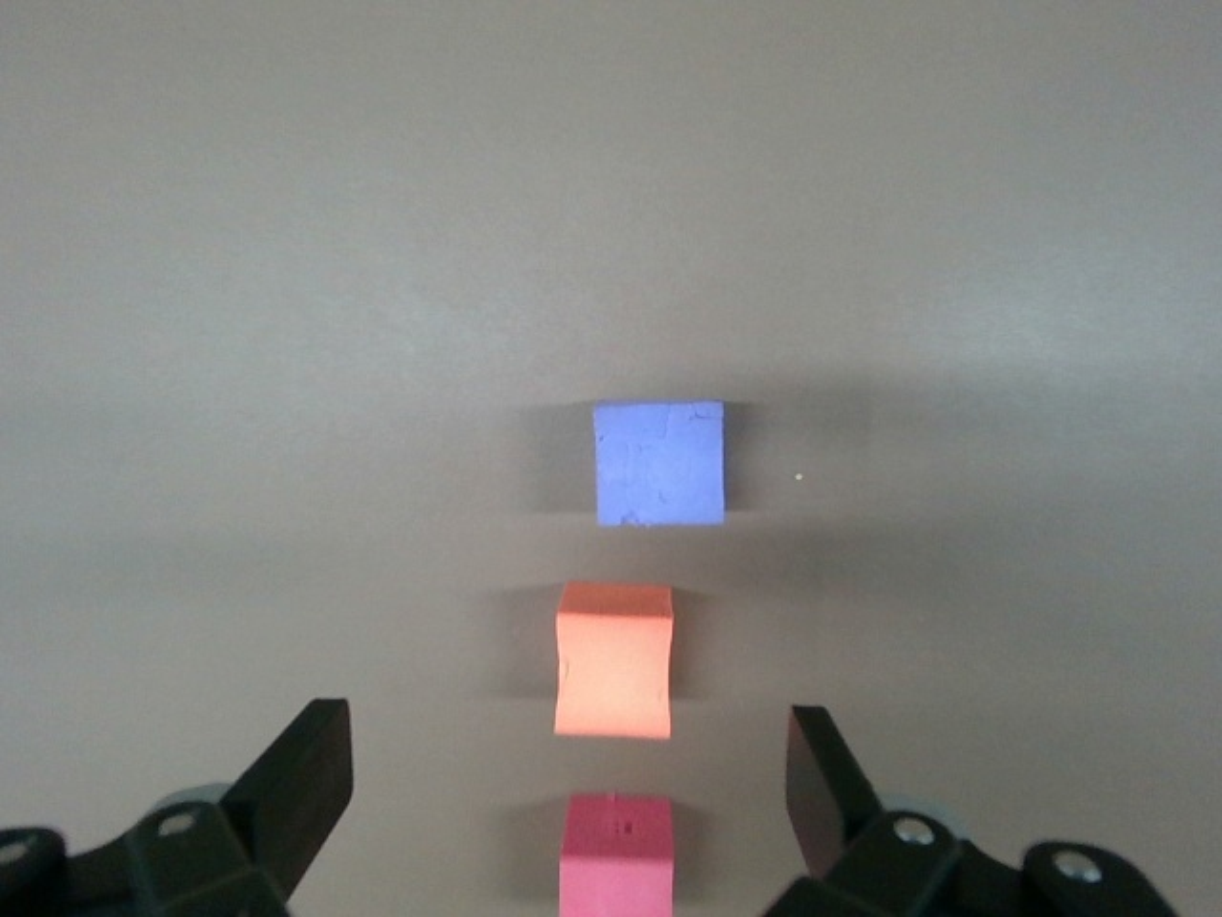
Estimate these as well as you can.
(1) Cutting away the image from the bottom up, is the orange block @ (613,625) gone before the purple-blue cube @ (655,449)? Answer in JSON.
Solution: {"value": "yes"}
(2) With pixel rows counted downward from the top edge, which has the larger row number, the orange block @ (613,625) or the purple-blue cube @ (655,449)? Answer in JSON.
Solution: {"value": "the orange block"}
